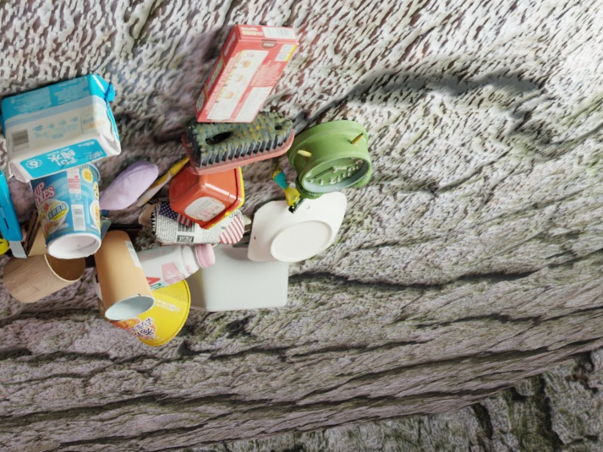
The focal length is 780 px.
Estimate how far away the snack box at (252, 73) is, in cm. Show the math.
Edge pixels: (270, 26), (221, 122)
Real span ≈ 12.7 cm
Span in the image = √((270 − 221)² + (122 − 26)²) = 108 px
Distance from the camera = focal length × real span / span in the image = 780 × 12.7 / 108 = 91.7 cm
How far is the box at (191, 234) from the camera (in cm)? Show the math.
Edge pixels: (139, 219), (244, 232)
Real span ≈ 15.9 cm
Span in the image = √((244 − 139)² + (232 − 219)²) = 106 px
Distance from the camera = focal length × real span / span in the image = 780 × 15.9 / 106 = 117.0 cm
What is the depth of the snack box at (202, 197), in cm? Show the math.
Edge pixels: (169, 197), (244, 197)
Real span ≈ 10.6 cm
Span in the image = 244 − 169 = 75 px
Distance from the camera = focal length × real span / span in the image = 780 × 10.6 / 75 = 110.2 cm
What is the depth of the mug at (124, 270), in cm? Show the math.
Edge pixels: (109, 231), (132, 318)
Real span ≈ 13.7 cm
Span in the image = √((132 − 109)² + (318 − 231)²) = 90 px
Distance from the camera = focal length × real span / span in the image = 780 × 13.7 / 90 = 118.7 cm
